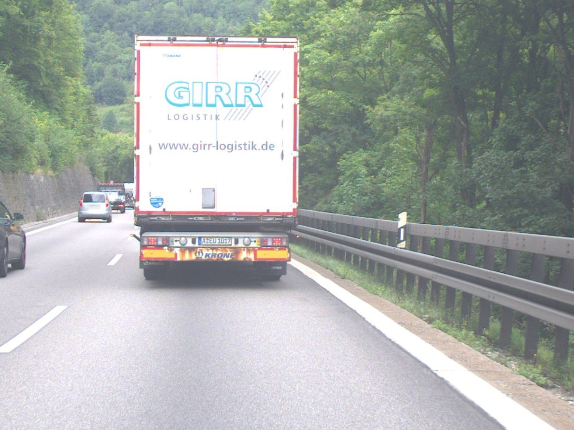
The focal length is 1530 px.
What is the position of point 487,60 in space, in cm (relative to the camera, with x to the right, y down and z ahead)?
(565, -434, 4327)

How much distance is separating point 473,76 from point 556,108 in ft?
12.6

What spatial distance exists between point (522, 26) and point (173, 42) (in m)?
25.3

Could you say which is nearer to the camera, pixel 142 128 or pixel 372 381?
pixel 372 381

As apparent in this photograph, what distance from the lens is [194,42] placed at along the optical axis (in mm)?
22959

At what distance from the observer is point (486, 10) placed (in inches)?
1639

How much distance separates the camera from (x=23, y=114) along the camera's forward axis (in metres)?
64.7

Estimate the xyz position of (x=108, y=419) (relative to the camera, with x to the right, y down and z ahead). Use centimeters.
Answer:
(-118, 135, 1016)

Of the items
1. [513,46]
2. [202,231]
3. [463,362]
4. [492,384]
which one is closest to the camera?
[492,384]

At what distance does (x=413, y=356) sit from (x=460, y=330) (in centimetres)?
317

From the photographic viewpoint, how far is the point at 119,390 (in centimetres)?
1155

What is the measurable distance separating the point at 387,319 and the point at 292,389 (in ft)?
22.5

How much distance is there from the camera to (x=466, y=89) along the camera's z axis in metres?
43.7

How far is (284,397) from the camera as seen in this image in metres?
11.3

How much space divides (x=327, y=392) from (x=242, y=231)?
15141 millimetres

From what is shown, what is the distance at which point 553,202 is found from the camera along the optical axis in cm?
3169

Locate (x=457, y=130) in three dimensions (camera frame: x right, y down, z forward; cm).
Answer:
(529, -262, 4779)

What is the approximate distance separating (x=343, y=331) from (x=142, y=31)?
298 inches

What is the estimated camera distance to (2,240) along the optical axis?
25.1 m

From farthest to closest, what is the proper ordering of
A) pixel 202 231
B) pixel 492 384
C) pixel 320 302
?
pixel 202 231 > pixel 320 302 > pixel 492 384

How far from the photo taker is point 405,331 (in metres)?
17.0

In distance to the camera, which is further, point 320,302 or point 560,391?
point 320,302

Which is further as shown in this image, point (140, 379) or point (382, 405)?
point (140, 379)
